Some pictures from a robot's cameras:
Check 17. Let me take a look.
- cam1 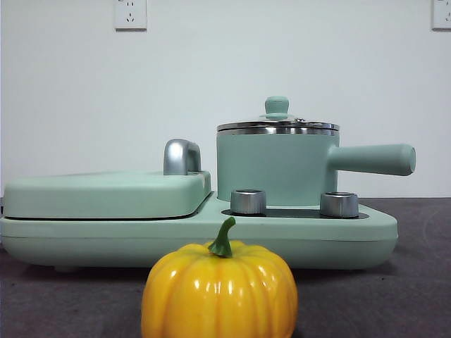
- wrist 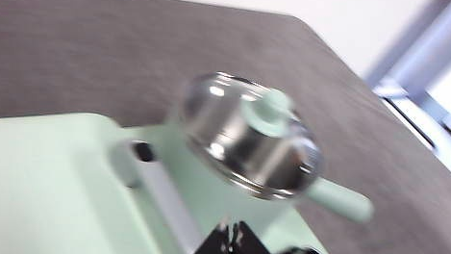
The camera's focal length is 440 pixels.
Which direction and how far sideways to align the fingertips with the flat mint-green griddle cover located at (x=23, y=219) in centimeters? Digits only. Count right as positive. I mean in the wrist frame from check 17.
-14.7
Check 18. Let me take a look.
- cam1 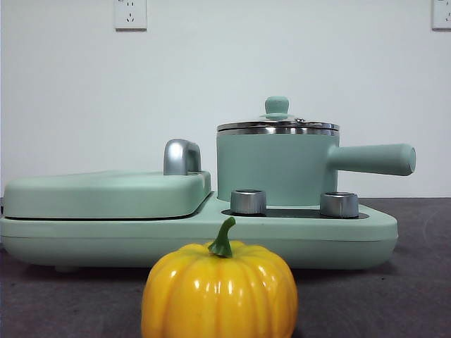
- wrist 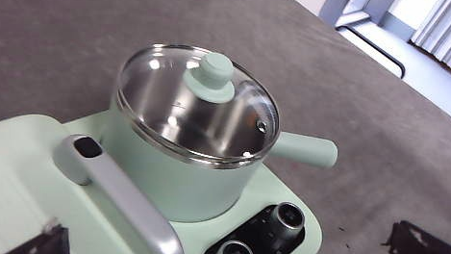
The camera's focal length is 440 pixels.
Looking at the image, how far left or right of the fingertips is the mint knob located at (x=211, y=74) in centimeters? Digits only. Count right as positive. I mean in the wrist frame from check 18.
-1.8
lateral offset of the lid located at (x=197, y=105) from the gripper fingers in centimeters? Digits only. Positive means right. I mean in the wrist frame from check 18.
-3.0
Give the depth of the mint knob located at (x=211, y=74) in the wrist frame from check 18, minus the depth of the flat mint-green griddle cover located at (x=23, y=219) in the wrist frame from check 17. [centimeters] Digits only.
7.0
